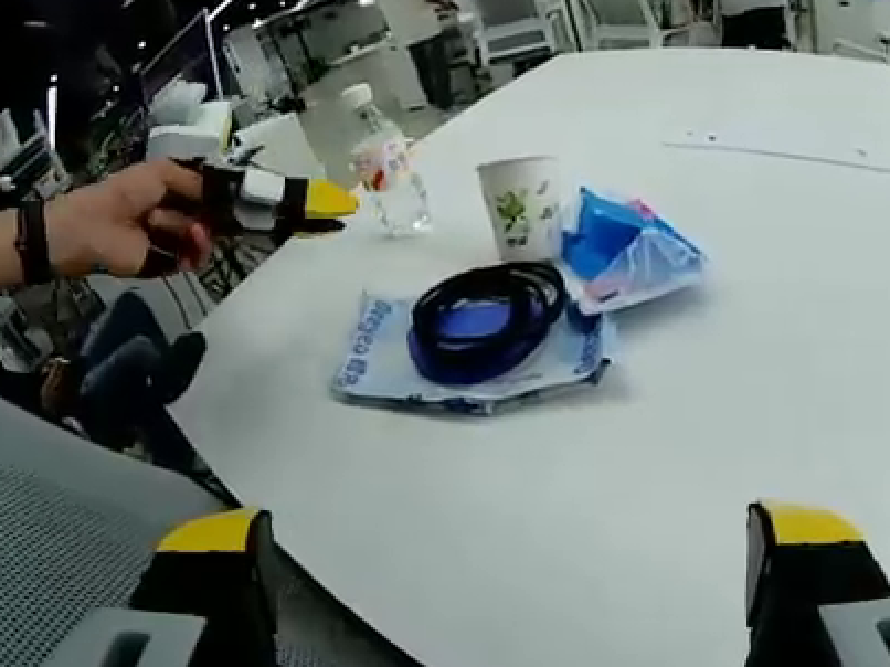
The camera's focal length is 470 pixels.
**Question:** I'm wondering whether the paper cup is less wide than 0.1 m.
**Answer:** yes

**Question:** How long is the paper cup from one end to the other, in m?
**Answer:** 0.078

